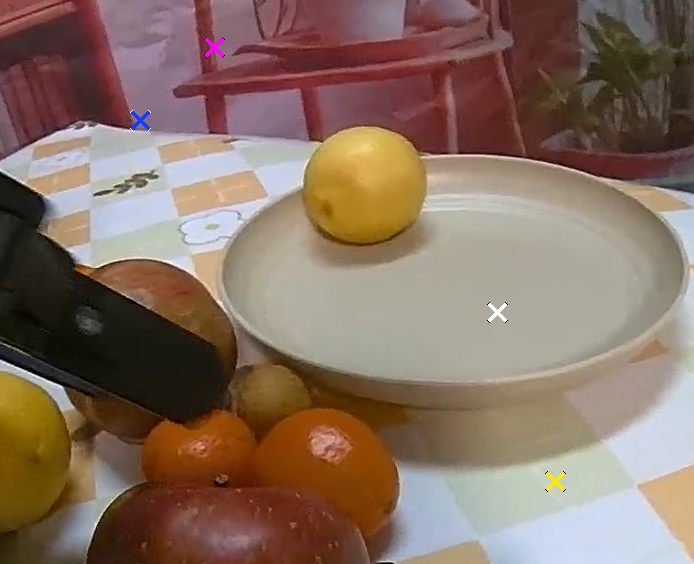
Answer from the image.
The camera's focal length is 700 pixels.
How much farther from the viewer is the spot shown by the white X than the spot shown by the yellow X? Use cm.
7.8

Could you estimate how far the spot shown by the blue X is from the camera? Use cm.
88.6

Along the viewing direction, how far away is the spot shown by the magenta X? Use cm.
87.5

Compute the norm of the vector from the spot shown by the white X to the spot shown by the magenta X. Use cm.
70.2

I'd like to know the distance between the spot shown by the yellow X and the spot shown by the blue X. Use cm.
80.0

